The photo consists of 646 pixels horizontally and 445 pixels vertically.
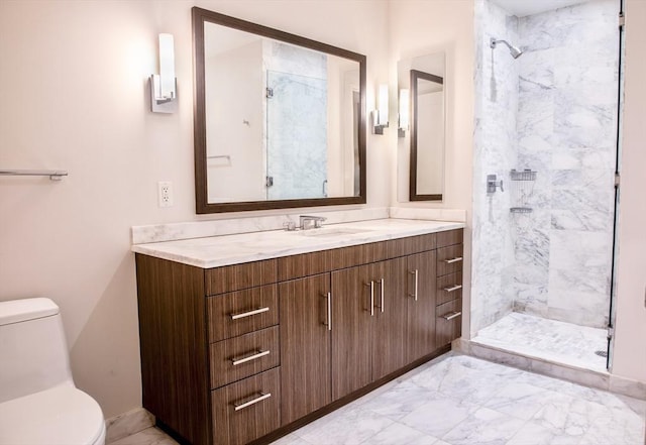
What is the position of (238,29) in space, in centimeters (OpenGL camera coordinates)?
(-44, 100, -247)

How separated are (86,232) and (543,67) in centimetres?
350

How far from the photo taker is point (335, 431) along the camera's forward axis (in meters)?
2.20

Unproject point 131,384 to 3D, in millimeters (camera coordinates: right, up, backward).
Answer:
(-891, -757, -2211)

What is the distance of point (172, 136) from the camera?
7.43ft

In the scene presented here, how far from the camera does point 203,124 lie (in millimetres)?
2330

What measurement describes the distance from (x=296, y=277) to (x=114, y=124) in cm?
104

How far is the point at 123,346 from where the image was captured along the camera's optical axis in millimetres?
2172

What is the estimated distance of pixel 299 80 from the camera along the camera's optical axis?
2.79 meters

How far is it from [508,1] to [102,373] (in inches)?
138

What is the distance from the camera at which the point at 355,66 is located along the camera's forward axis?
318cm

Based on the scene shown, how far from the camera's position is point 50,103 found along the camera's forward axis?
6.25ft

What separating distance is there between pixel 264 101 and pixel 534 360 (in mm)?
2189

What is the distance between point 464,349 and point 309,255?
1622mm

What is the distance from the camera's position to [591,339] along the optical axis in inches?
130

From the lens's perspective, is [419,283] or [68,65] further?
[419,283]

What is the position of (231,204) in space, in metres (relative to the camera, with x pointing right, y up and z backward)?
(-0.48, 0.10, -2.48)

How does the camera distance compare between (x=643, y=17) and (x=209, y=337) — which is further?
(x=643, y=17)

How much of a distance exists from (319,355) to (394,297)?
613 mm

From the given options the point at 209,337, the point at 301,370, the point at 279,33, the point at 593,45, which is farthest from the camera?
the point at 593,45

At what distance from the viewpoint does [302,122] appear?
2818mm

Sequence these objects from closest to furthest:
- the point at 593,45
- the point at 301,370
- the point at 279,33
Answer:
1. the point at 301,370
2. the point at 279,33
3. the point at 593,45

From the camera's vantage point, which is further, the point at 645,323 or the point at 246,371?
the point at 645,323
